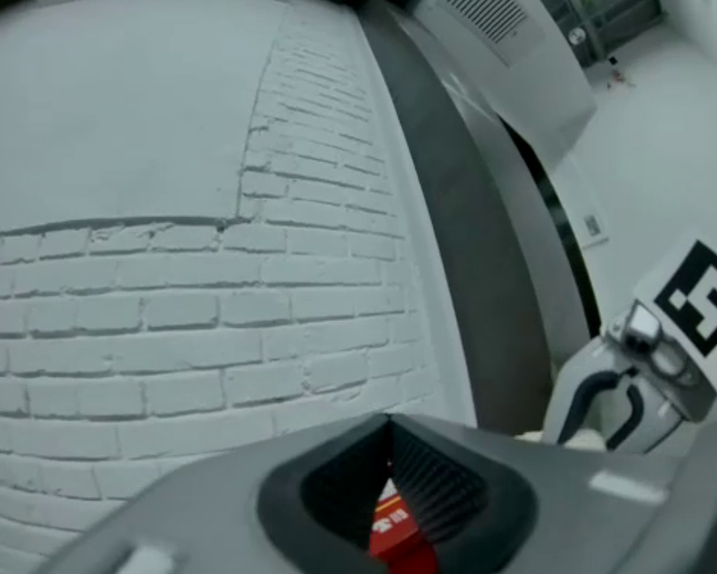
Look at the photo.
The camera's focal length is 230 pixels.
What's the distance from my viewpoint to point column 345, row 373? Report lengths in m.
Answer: Looks like 0.396 m.
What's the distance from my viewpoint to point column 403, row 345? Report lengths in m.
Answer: Looks like 0.469 m.
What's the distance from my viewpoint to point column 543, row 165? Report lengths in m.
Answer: Looks like 2.062 m.
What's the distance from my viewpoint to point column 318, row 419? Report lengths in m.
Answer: Looks like 0.348 m.
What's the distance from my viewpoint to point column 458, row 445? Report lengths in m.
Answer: Looks like 0.060 m.
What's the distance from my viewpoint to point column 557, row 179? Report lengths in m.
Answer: Looks like 1.947 m.
